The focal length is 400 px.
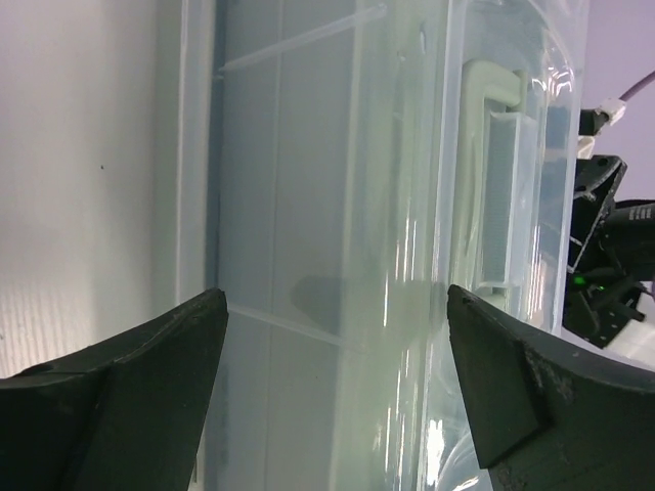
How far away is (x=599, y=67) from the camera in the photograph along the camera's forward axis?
74.1 cm

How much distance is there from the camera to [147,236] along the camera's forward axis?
27.4 centimetres

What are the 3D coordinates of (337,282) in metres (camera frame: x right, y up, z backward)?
(0.001, -0.012, -0.137)

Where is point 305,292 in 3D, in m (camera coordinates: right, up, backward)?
(-0.010, -0.017, -0.147)

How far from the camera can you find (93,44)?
0.241 m

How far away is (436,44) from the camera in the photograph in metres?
0.136

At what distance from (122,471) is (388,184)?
0.104 metres

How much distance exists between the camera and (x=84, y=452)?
2.66 inches

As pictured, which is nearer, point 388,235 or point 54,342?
point 388,235

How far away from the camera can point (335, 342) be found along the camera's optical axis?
0.139m

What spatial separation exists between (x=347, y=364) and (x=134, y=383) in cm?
7.4

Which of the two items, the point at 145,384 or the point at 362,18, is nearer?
the point at 145,384

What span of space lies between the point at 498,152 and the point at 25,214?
0.256 meters

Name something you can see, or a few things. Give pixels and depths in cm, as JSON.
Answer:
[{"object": "box wall", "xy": [338, 234], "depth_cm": 13.7}]

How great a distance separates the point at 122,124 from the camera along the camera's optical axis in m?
0.256

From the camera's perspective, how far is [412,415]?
145mm

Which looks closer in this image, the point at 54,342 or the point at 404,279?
the point at 404,279

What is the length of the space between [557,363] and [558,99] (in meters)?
0.185
